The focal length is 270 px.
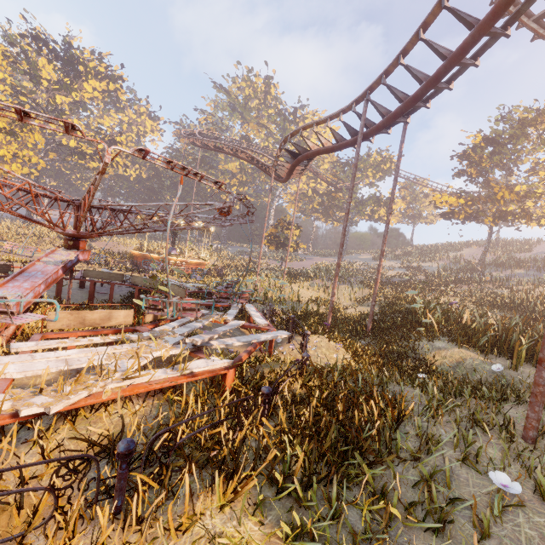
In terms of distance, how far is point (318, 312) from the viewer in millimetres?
15766

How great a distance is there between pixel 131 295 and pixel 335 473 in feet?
40.9

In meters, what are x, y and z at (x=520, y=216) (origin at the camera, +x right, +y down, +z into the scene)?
(21.01, -4.72, 23.06)

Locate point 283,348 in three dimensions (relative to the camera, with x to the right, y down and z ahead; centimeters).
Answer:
(40, 265, 948)

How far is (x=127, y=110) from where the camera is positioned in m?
64.1

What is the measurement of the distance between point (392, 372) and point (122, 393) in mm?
7383

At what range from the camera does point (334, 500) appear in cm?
257

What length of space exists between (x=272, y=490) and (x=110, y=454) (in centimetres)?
184

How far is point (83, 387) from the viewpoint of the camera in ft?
10.7

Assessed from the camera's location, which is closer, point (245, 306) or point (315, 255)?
point (245, 306)

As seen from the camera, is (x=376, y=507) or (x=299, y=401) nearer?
(x=376, y=507)

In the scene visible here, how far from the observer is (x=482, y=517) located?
2498 millimetres

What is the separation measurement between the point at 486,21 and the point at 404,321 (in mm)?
9820

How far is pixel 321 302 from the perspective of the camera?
19.1 m

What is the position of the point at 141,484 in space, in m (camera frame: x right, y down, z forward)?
(-1.32, 2.14, 2.76)

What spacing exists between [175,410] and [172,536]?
2055 mm

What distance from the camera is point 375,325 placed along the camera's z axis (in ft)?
39.8

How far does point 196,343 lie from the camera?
493 centimetres

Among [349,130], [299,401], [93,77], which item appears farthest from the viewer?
[93,77]

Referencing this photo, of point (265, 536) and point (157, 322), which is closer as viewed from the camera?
point (265, 536)

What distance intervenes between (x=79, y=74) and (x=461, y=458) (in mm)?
59878

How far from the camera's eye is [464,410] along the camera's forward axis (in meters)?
4.80

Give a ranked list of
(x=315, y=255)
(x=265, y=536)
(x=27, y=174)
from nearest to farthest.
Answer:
(x=265, y=536)
(x=27, y=174)
(x=315, y=255)
